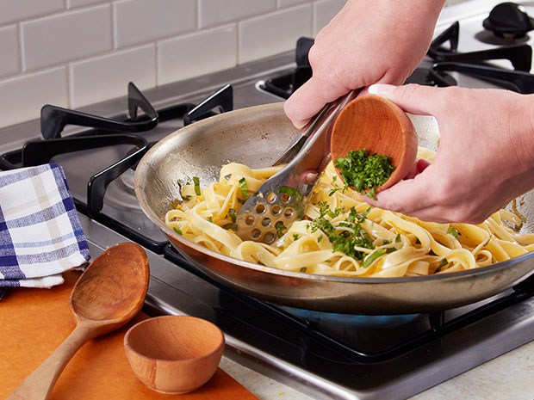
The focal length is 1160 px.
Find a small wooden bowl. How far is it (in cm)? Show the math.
Pixel: (174, 352)
Edge pixels: (126, 353), (221, 352)
Size in the image = sqrt((221 - 126)**2 + (353 - 352)**2) = 95 px
Real size ~ 7.8 cm
Depth = focal length * real size / size in the image = 1160 * 7.8 / 95 = 95.2 cm
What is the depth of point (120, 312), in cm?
101.0
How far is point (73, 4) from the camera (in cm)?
141.0
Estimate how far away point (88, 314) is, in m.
1.007
